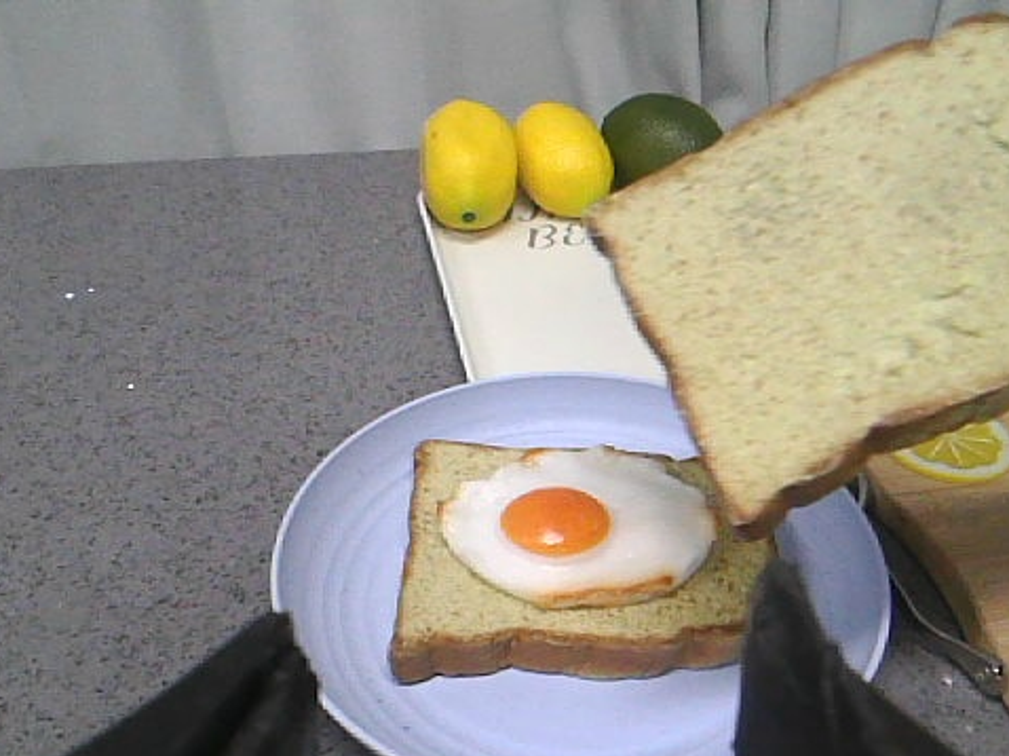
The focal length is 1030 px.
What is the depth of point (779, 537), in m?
0.421
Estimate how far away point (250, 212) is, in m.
0.666
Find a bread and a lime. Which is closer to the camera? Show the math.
Bread: at (853, 279), depth ≈ 27.7 cm
Lime: at (657, 127), depth ≈ 63.8 cm
Compare the depths: 27.7 < 63.8
Closer: bread
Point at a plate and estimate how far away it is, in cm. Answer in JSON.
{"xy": [535, 744], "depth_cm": 35.0}
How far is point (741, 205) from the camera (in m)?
0.295
